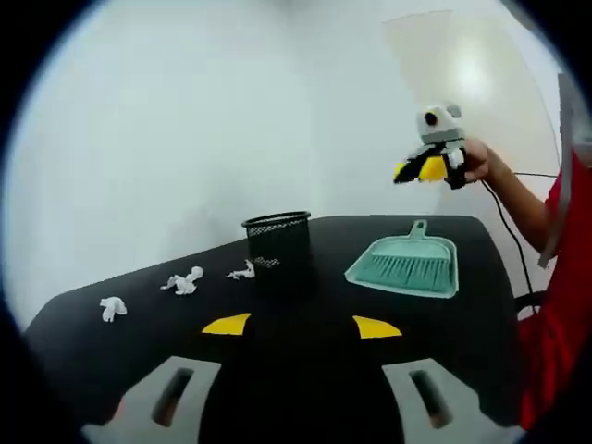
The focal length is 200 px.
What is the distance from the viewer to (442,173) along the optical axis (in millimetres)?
203

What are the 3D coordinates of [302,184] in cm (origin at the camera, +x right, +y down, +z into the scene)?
(0.3, -19.3, 84.8)

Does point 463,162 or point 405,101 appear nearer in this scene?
point 463,162

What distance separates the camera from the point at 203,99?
491 mm

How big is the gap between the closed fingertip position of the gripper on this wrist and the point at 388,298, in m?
0.116

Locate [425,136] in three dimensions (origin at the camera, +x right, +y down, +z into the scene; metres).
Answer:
(0.215, -0.161, 0.265)

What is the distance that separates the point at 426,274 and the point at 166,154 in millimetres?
661

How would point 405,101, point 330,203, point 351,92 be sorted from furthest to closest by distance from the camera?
point 330,203 > point 351,92 > point 405,101

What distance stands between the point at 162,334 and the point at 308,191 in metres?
0.800

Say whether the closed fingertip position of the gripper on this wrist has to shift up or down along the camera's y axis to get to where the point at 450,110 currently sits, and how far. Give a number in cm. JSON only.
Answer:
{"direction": "up", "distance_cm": 24.7}

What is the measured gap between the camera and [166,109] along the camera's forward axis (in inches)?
16.00

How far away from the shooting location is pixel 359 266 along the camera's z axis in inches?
11.14

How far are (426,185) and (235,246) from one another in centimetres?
68.5

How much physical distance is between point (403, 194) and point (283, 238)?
60.9 cm

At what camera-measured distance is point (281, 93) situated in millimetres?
716

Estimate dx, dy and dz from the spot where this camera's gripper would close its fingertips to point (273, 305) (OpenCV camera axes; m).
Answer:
(-0.031, 0.039, 0.087)

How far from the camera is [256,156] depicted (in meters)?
0.670

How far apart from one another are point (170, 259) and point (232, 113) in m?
0.529

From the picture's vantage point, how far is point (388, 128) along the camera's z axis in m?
0.637

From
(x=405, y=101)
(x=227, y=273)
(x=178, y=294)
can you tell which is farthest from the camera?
(x=405, y=101)

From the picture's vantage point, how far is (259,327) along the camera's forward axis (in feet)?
0.558

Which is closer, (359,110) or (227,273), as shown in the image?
(227,273)

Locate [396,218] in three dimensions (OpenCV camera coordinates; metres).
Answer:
(0.329, -0.033, 0.630)

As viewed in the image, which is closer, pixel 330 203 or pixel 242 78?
pixel 242 78

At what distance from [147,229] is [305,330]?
1.701 ft

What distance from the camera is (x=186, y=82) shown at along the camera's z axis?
0.429 metres

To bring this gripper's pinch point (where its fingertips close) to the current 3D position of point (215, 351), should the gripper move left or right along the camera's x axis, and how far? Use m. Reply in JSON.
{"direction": "left", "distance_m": 0.036}
